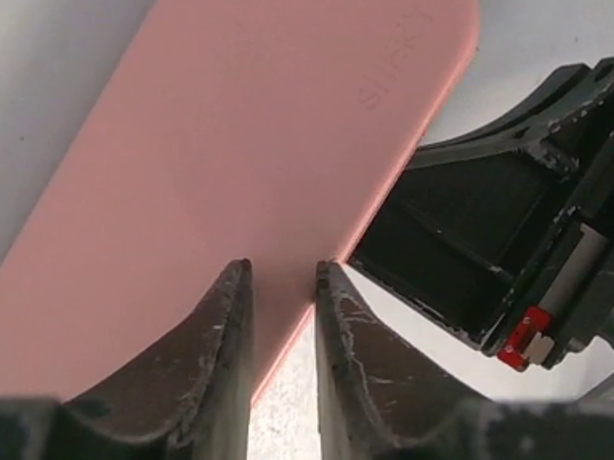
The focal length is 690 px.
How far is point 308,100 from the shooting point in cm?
15.5

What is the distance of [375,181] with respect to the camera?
15.3 cm

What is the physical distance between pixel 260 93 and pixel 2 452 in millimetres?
133

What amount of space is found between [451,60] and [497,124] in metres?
0.08

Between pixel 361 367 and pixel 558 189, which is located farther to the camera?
pixel 558 189

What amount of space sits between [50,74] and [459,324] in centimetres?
13.7

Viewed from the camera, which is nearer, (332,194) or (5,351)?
(332,194)

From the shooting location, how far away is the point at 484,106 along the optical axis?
30.1 cm

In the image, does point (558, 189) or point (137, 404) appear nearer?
point (137, 404)

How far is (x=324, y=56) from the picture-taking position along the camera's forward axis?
0.15m

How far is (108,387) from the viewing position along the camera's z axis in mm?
81

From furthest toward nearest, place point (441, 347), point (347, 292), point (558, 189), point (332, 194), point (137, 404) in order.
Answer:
point (441, 347) → point (558, 189) → point (332, 194) → point (347, 292) → point (137, 404)

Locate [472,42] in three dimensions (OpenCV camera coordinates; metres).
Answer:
(0.036, -0.042, 0.151)

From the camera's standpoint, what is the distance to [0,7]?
155 millimetres

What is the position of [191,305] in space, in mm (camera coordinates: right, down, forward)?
(-28, 18, 166)

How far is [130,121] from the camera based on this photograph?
0.17 metres

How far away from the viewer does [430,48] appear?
149 mm

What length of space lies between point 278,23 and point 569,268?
11.3 cm

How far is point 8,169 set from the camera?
6.94 inches

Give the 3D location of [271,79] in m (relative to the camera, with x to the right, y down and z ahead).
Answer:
(-0.008, -0.035, 0.158)

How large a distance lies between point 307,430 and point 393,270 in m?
0.15

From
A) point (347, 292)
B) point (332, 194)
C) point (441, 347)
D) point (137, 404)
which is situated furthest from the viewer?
point (441, 347)
